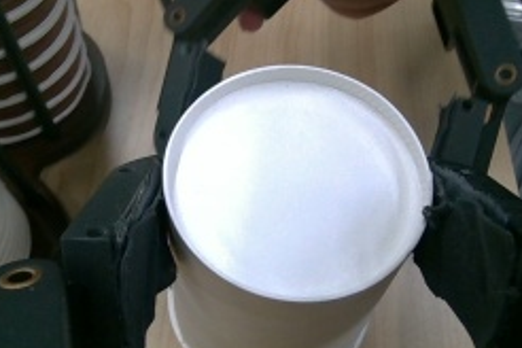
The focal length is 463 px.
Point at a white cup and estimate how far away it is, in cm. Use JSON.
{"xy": [296, 194], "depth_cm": 9.3}
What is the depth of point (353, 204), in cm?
9.3
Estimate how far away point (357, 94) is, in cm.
10.6
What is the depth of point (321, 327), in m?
0.093
